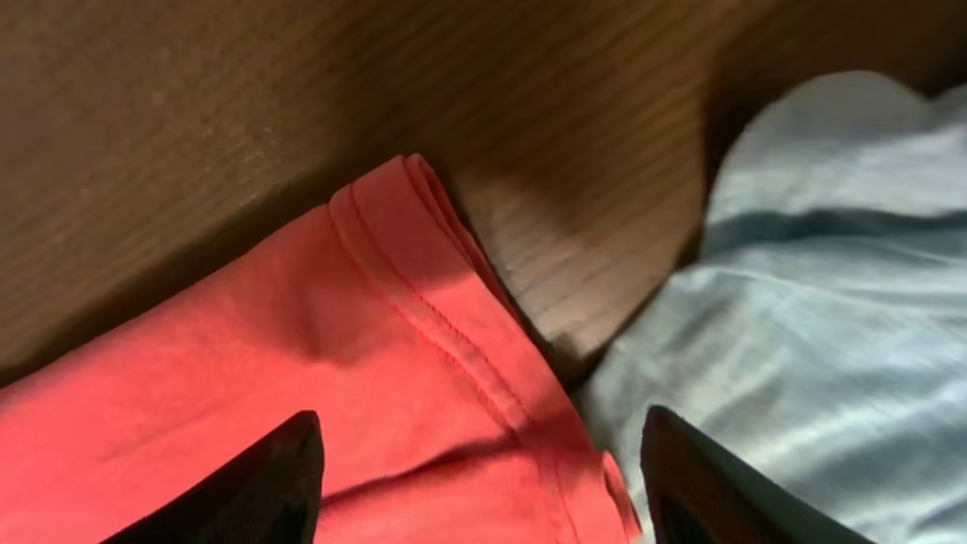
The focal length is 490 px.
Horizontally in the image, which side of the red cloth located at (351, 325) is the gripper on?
Right
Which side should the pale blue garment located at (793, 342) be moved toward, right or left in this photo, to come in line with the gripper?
Left
